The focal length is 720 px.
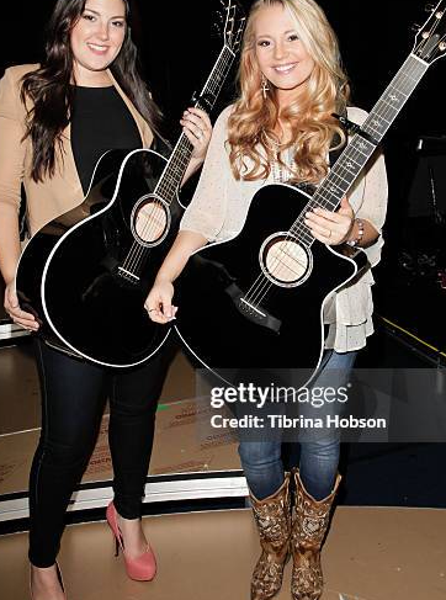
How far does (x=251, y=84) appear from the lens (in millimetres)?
1814

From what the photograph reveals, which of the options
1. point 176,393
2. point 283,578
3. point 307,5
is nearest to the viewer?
point 307,5

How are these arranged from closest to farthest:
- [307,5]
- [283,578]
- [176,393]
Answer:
[307,5] → [283,578] → [176,393]

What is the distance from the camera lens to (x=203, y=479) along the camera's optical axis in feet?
8.34

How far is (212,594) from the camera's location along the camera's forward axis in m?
2.13

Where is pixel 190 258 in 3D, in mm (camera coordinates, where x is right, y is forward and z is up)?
(-84, 1844, 108)

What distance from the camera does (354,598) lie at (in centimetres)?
209

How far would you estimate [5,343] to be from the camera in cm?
375

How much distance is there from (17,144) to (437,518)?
1.79m

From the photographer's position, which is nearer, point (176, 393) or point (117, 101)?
point (117, 101)

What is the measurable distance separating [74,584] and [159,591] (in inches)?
10.3

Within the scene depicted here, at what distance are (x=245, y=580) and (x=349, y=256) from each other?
1.08m

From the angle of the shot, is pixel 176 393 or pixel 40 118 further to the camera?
pixel 176 393

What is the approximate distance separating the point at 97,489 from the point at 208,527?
40cm

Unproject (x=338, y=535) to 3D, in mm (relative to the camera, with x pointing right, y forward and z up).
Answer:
(375, 2360, -766)

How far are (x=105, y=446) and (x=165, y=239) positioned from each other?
3.71 feet

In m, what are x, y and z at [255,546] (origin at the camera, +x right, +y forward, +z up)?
(0.11, 2.34, -0.79)

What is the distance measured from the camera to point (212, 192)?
183 cm

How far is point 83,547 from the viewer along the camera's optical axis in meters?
2.35

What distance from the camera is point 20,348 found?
375 centimetres

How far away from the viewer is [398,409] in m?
3.43

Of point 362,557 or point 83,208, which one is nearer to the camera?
point 83,208

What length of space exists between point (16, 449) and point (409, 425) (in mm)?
1707
